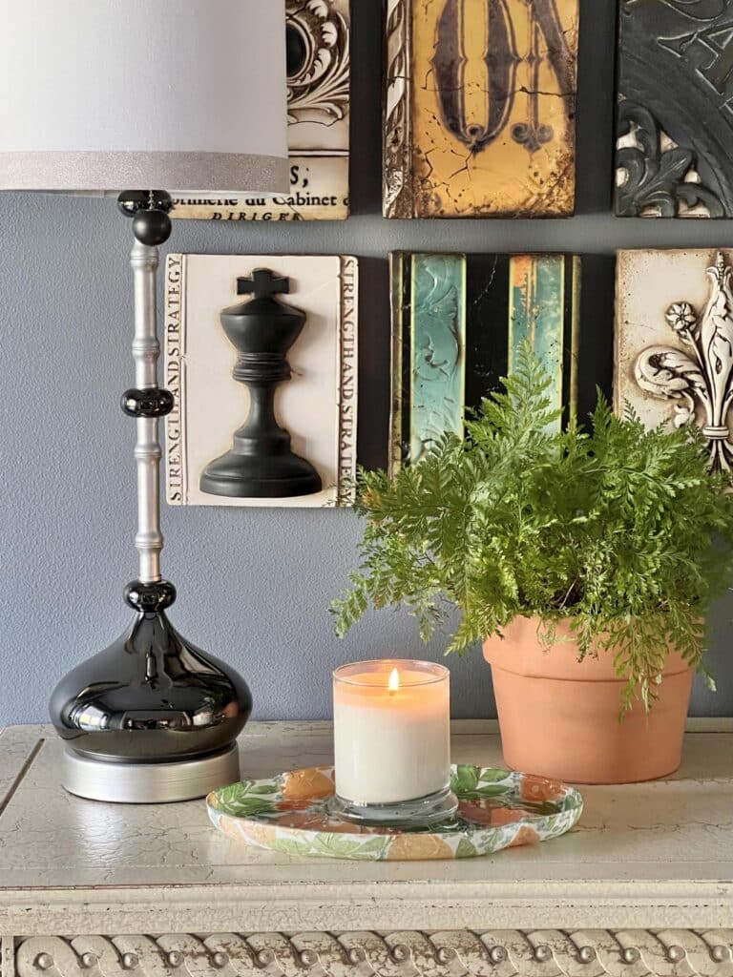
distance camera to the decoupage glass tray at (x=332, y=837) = 1267 millimeters
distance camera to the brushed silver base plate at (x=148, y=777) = 1368 millimeters
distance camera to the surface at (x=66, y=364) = 1579 millimeters
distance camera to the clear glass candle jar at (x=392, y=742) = 1302 millimeters
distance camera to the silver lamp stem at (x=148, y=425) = 1411 millimeters
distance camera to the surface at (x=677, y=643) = 1362 millimeters
